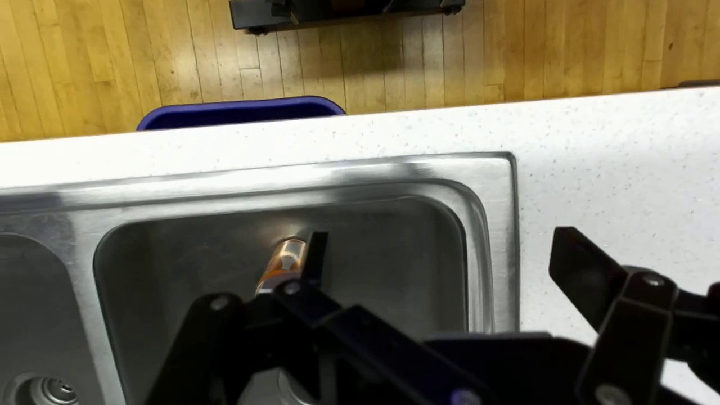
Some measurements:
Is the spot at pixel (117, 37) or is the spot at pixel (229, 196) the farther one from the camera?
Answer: the spot at pixel (117, 37)
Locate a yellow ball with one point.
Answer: not in frame
